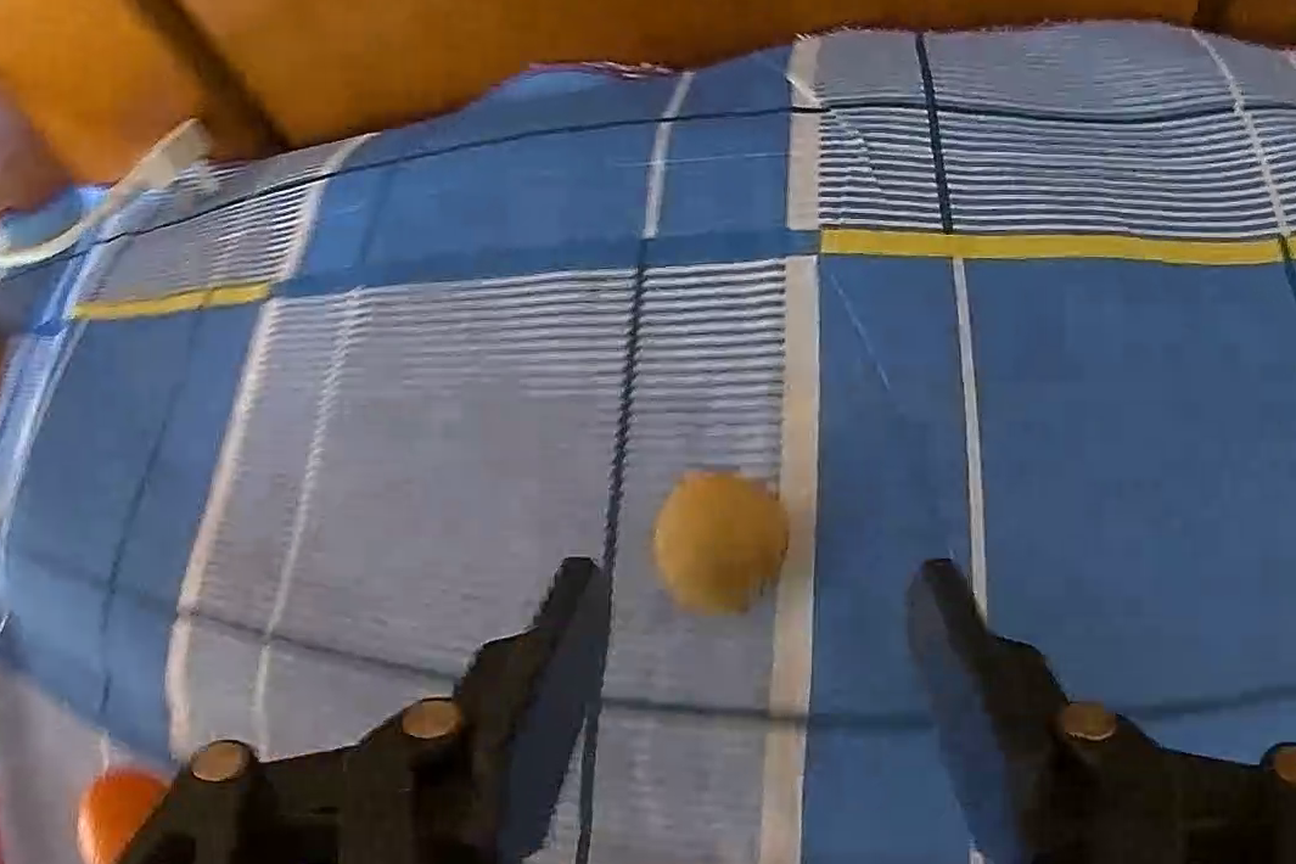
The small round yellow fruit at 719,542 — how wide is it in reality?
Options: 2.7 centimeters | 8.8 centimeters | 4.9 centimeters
2.7 centimeters
